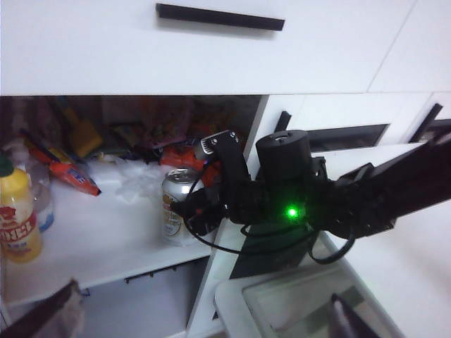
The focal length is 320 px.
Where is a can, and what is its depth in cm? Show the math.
Pixel: (179, 179)
Endpoints: (177, 244), (180, 168)
Size in pixels = √((180 - 177)² + (244 - 168)²) = 76 px
Actual size ≈ 12.5 cm
Distance from the camera = focal length · actual size / size in pixels = 320 · 12.5 / 76 = 52.6 cm
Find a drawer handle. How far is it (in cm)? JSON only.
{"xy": [166, 10], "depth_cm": 32.7}
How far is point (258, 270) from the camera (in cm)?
86.1
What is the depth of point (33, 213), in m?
0.580
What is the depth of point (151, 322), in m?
1.001
